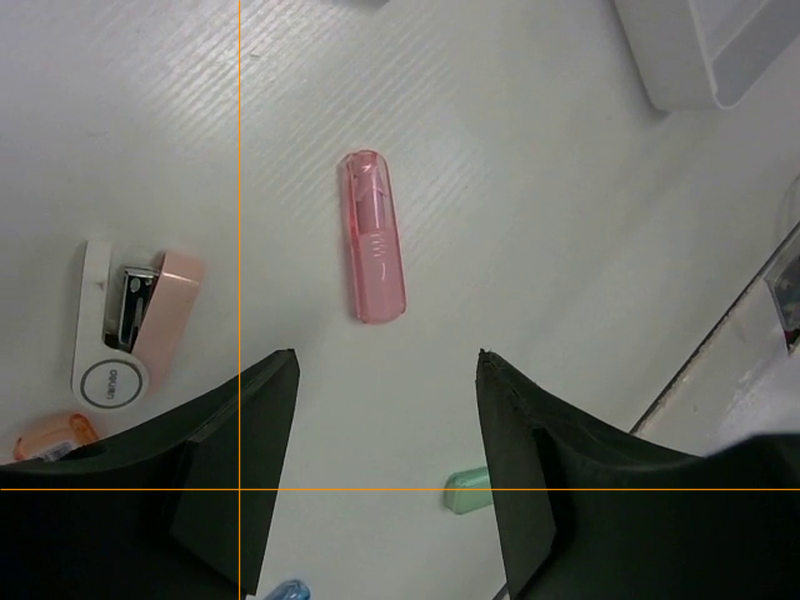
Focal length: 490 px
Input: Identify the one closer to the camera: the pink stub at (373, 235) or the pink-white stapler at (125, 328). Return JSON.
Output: {"answer": "pink-white stapler"}
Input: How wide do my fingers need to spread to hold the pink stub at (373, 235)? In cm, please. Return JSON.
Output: {"answer_cm": 2.8}
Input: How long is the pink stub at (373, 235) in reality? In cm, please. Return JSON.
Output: {"answer_cm": 8.4}
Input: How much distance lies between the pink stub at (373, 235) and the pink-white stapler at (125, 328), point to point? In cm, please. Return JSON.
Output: {"answer_cm": 11.3}
